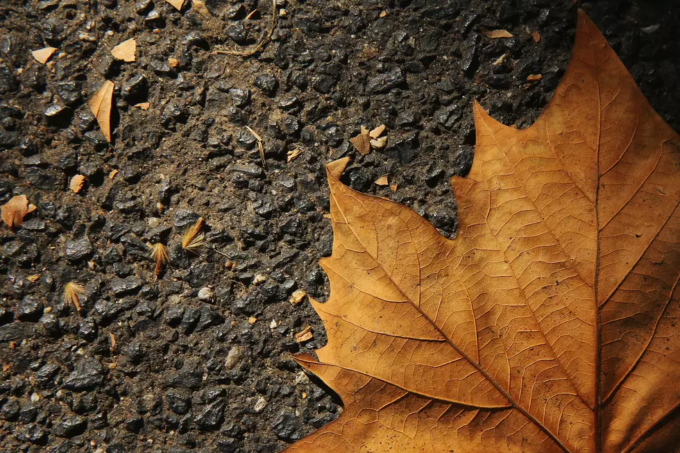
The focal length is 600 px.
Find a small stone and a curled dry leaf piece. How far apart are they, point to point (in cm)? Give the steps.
Small stone: pixel (85, 375), depth: about 18.1 cm
Curled dry leaf piece: pixel (103, 107), depth: about 19.5 cm
Difference in the image plane: about 8.3 cm
Depth difference = 19.5 - 18.1 = 1.4 cm
Distance = sqrt(difference in the image plane^2 + depth difference^2) = sqrt(8.3^2 + 1.4^2) = 8.4 cm
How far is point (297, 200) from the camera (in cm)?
18.5
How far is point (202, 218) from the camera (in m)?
0.19
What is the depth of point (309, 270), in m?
0.18
